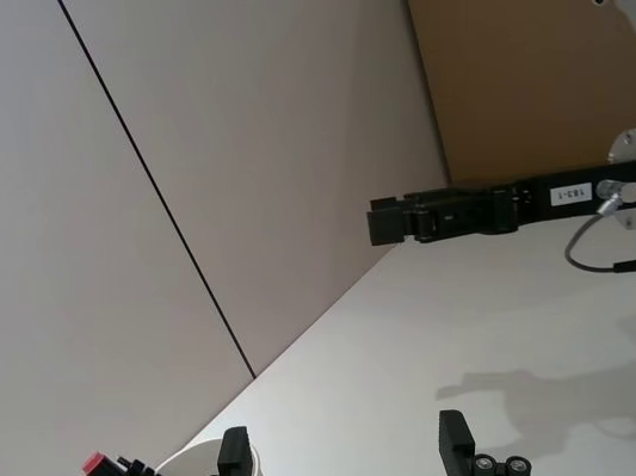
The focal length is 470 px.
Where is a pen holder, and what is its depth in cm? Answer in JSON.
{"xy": [189, 465], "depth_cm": 32.5}
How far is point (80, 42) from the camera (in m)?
0.436
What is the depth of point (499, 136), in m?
0.809
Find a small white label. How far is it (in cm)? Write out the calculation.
Location: (574, 193)
Edges: (551, 197), (590, 191)
Apparent size = √((590 - 551)² + (197 - 191)²) = 39 px
True size ≈ 2.0 cm
Distance = focal length × true size / apparent size = 470 × 2.0 / 39 = 24.1 cm
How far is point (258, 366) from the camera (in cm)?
59.9
